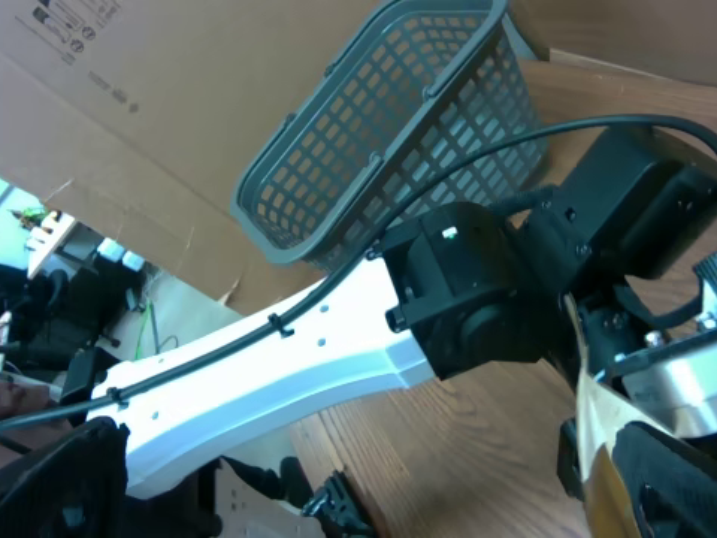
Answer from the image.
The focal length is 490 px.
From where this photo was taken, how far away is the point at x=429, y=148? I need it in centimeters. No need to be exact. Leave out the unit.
58
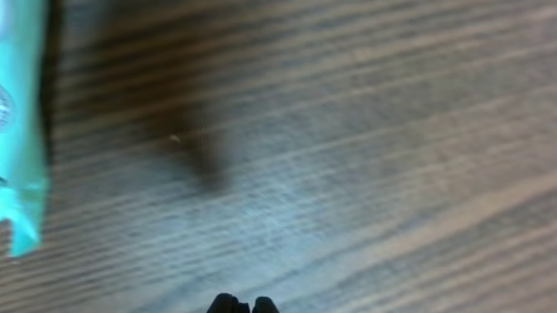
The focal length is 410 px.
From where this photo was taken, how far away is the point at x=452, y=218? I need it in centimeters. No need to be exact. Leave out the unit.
14
